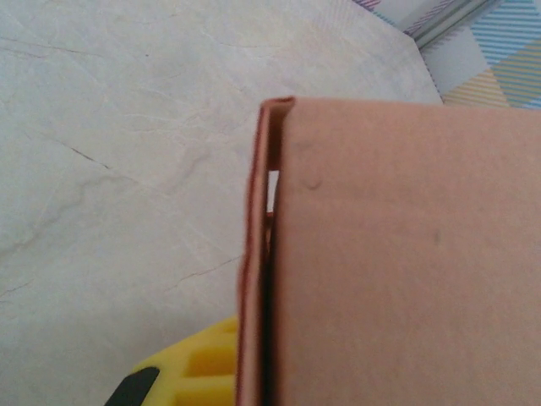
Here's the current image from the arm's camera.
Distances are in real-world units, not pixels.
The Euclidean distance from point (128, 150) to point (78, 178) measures 2.9 cm.
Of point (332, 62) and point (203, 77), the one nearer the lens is point (203, 77).
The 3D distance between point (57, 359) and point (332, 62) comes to 34.7 cm.
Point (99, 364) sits 12.7 cm from the camera.
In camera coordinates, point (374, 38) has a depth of 47.2 cm.
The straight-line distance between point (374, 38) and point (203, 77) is 35.4 cm.
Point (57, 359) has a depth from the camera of 11.9 cm.
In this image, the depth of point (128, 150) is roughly 16.7 cm.
